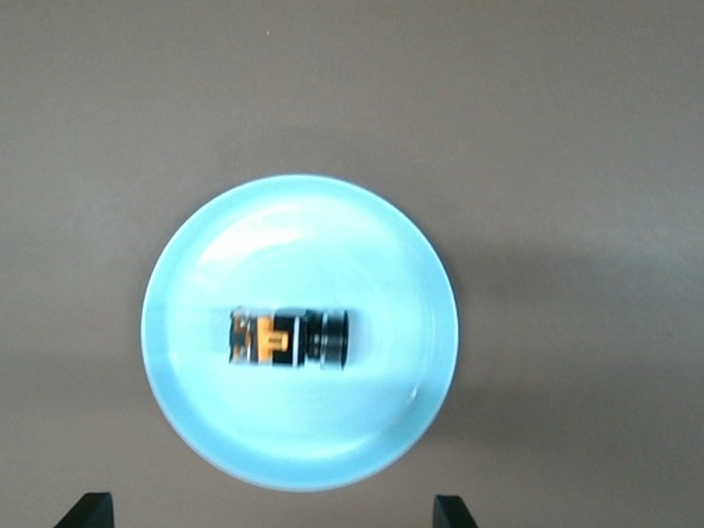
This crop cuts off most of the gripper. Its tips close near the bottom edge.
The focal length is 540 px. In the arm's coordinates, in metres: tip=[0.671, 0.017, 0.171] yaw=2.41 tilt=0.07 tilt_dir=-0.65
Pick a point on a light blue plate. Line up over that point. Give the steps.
Light blue plate: at (289, 240)
Spot straight below the gripper: (310, 395)
Gap right in the picture ≈ -0.011 m
Gap up in the picture ≈ 0.094 m
Picture right, in the arm's axes = (cos(yaw), sin(yaw)) = (cos(2.41), sin(2.41)) = (-0.744, 0.668)
Picture up, in the arm's axes = (-sin(yaw), cos(yaw)) = (-0.668, -0.744)
Move = gap right × picture right + gap up × picture up = -0.011 × (-0.744, 0.668) + 0.094 × (-0.668, -0.744) = (-0.055, -0.077) m
Goal = tip + move = (0.671, 0.017) + (-0.055, -0.077) = (0.616, -0.060) m
Length of the move = √((-0.055)² + (-0.077)²) = 0.095 m
Already lined up (within 0.02 m)? 0.095 ≥ 0.02, so no
